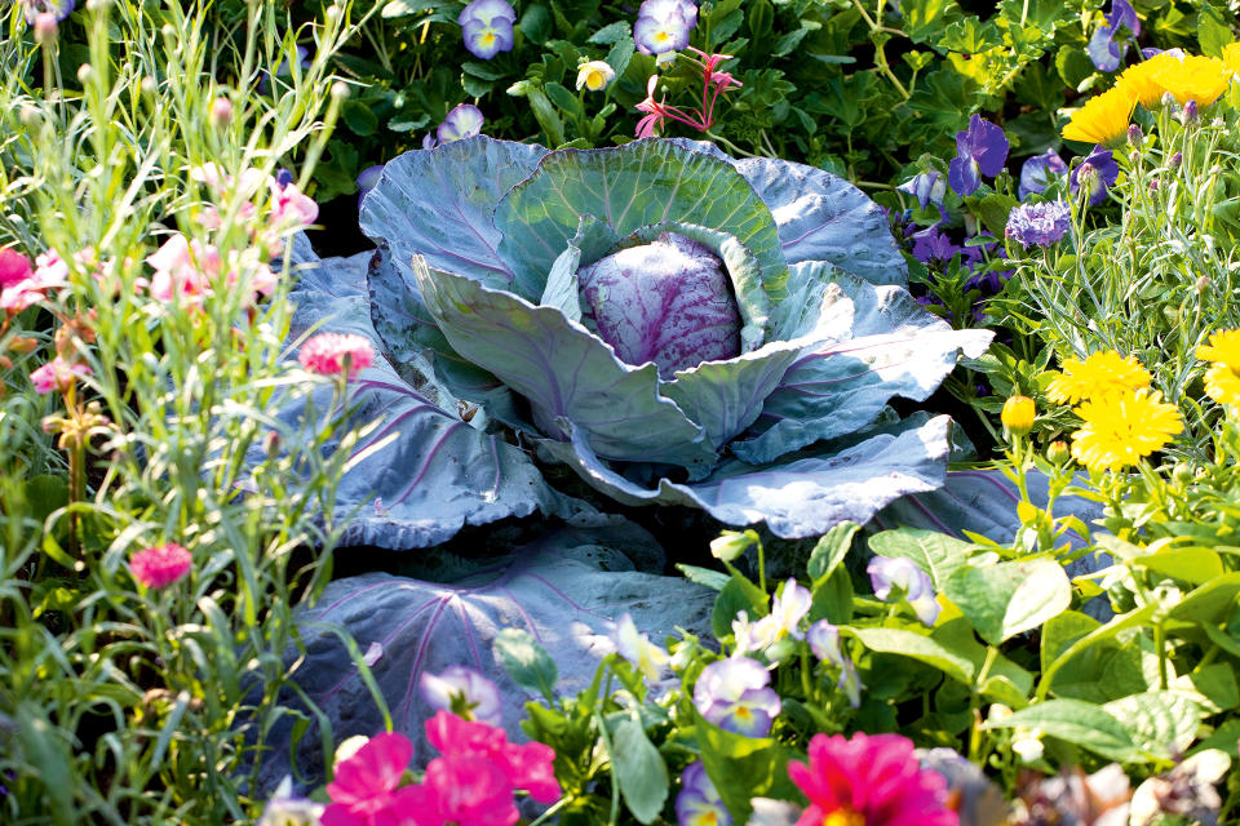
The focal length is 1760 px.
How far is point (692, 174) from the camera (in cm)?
113.6
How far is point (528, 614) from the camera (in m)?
0.96
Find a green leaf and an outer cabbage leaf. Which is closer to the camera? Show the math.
Green leaf: pixel (1075, 727), depth ≈ 75.0 cm
Outer cabbage leaf: pixel (468, 627), depth ≈ 94.0 cm
Comparison: 75.0 < 94.0
Closer to the camera: green leaf
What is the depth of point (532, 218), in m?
1.14
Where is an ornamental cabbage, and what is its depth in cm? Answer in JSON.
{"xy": [649, 332], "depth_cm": 108.6}
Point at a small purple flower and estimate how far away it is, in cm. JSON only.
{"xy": [736, 697], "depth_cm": 78.1}
